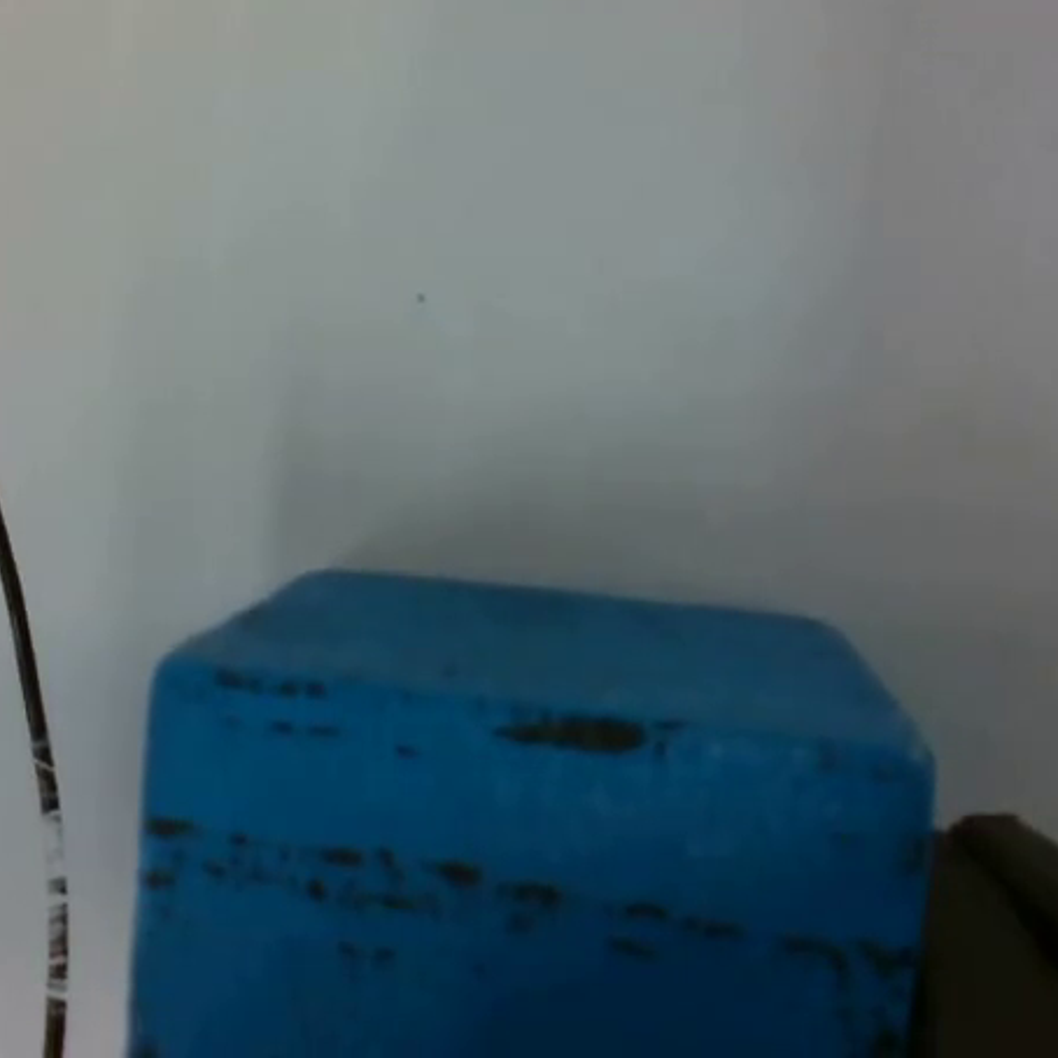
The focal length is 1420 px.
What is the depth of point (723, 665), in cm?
11.0
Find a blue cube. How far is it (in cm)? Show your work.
Pixel: (516, 849)
Opposite edges: (143, 815), (930, 815)
Span in the image = 930 - 143 = 787 px
Real span ≈ 5.2 cm
Distance from the camera = focal length · real span / span in the image = 1420 · 5.2 / 787 = 9.4 cm
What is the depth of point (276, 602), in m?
0.125
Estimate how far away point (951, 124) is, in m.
0.133
